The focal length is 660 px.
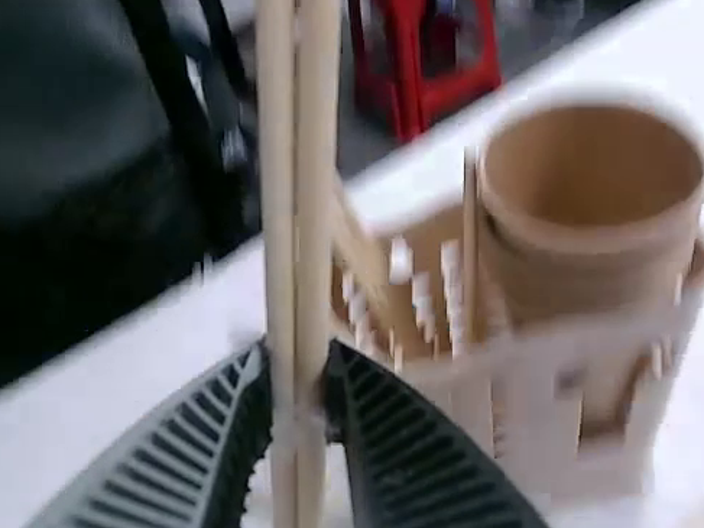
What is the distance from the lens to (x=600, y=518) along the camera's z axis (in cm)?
32.9

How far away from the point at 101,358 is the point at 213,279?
0.281ft

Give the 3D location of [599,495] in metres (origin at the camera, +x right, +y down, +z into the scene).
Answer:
(0.116, 0.109, 0.327)

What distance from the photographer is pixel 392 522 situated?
90 millimetres

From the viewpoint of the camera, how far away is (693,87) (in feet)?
1.60

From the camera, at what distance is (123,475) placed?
3.71 inches

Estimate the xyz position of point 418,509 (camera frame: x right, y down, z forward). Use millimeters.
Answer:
(9, 33, 92)

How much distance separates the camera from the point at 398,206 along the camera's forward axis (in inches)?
18.10

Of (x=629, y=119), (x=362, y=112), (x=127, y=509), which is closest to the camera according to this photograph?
(x=127, y=509)

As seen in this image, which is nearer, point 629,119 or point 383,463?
point 383,463

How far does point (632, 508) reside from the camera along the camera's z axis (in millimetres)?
330

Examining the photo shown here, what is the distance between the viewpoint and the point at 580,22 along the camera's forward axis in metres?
1.60

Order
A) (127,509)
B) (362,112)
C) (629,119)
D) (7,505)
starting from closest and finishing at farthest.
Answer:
(127,509), (629,119), (7,505), (362,112)

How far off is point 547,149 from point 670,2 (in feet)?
1.29

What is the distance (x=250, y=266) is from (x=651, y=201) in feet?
0.88

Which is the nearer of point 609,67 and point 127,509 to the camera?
point 127,509

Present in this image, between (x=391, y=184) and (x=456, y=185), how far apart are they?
0.04 meters

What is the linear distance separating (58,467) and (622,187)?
32.8cm

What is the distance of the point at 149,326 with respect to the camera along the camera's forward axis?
0.42 m

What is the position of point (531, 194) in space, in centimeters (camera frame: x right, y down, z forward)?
(6.8, -2.7, 25.5)

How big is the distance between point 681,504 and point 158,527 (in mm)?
312

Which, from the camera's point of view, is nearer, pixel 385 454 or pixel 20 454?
pixel 385 454

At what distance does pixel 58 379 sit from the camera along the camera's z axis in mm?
407
